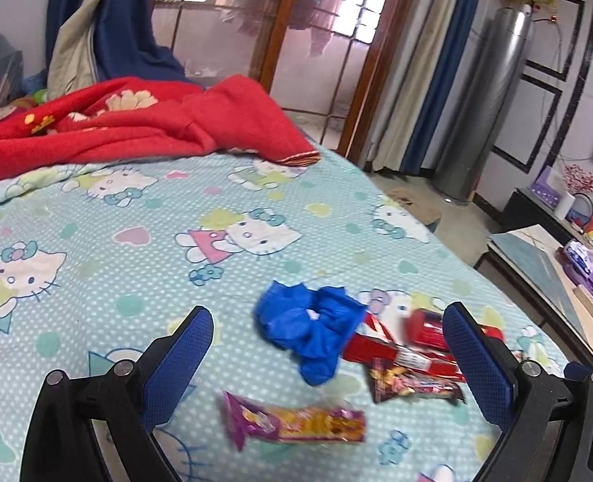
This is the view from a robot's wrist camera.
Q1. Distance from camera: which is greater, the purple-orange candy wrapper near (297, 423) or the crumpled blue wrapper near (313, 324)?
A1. The crumpled blue wrapper.

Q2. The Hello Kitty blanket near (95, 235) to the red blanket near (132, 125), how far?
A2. About 20.3 centimetres.

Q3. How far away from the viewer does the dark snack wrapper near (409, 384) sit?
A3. About 16.6 centimetres.

